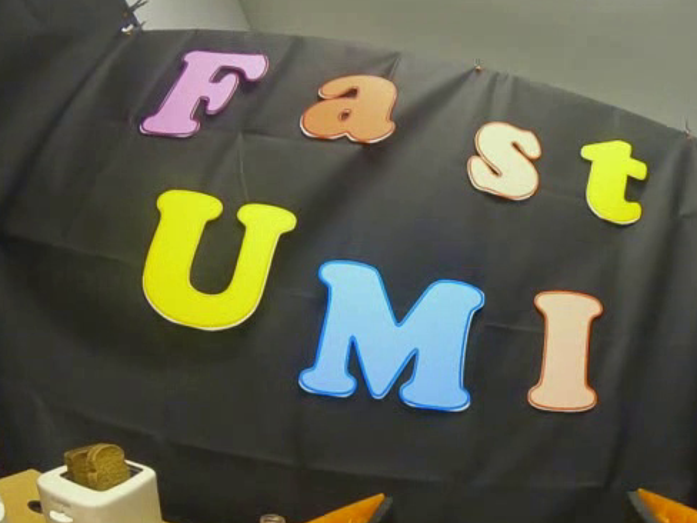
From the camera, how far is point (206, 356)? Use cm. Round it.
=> approximately 93 cm
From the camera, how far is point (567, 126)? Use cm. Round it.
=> approximately 115 cm
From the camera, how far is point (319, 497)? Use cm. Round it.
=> approximately 84 cm
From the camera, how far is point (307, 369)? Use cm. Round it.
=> approximately 93 cm
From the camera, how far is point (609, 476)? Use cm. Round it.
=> approximately 79 cm
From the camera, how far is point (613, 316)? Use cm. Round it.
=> approximately 93 cm
